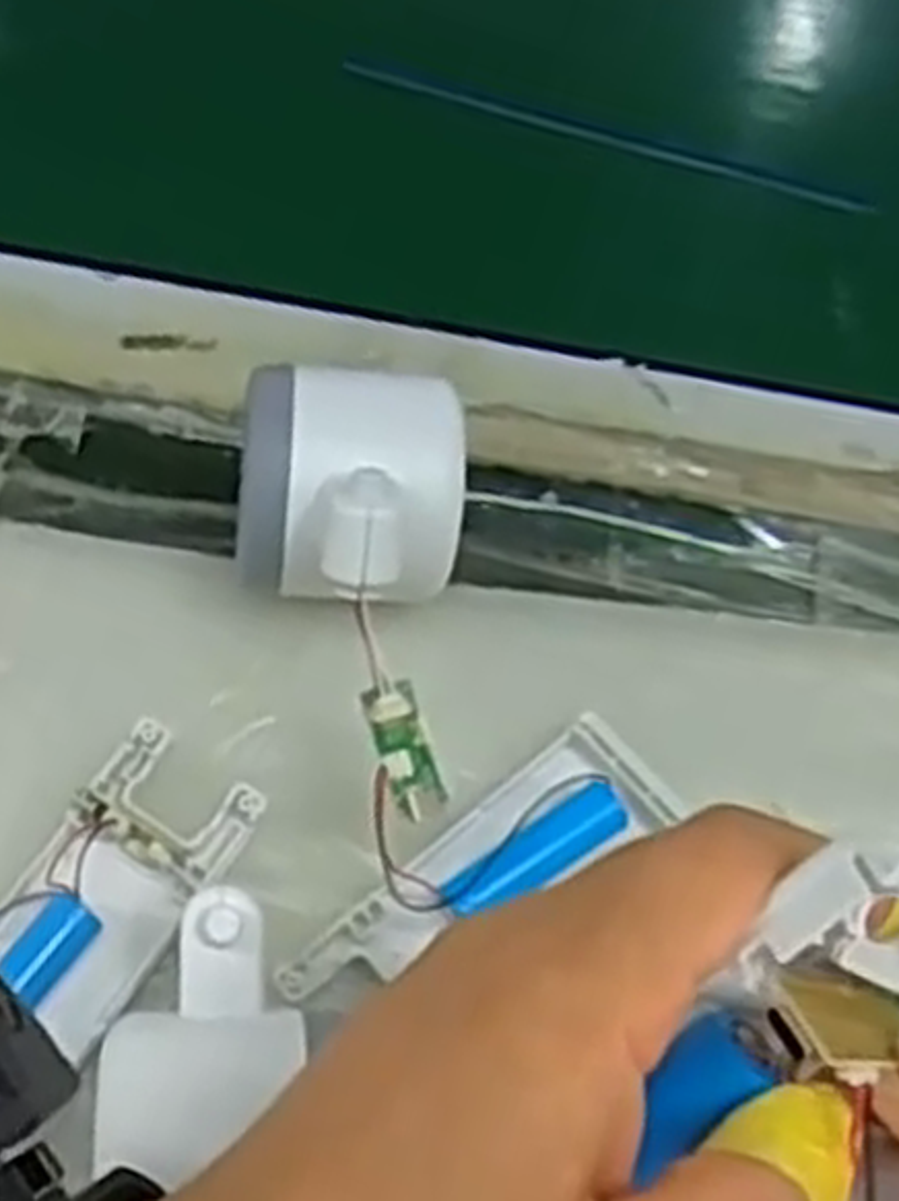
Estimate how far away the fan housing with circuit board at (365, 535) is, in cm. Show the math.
Endpoints: (431, 376), (400, 812)
Actual size: about 10.7 cm
Size in pixels = sqrt((431 - 400)^2 + (812 - 376)^2) = 437 px
Focal length: about 1590 px
Distance from the camera = focal length * actual size / size in pixels = 1590 * 10.7 / 437 = 38.9 cm
